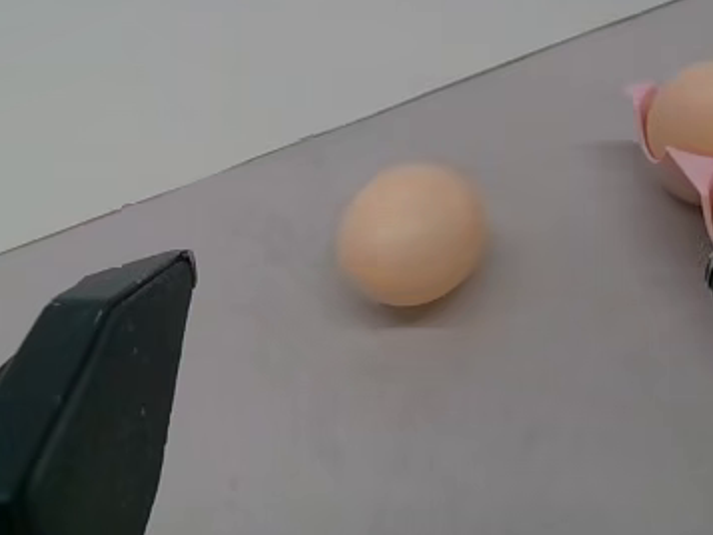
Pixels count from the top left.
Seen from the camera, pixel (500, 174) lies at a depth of 26.0 cm.
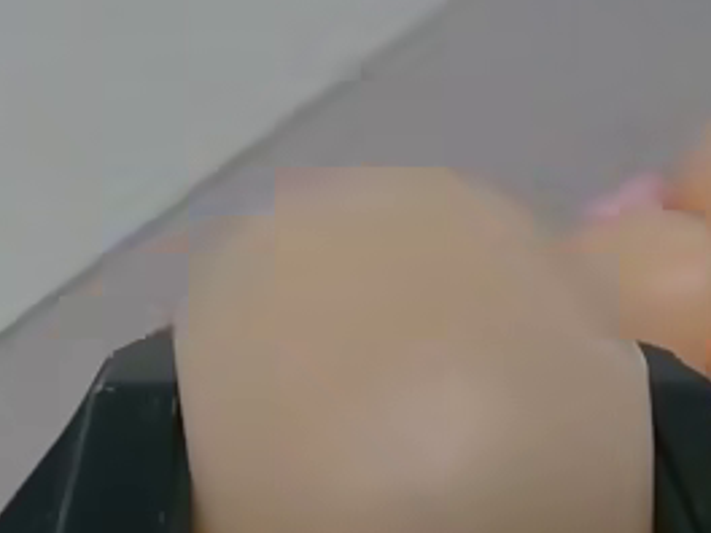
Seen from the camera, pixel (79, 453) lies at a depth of 7.0 cm.
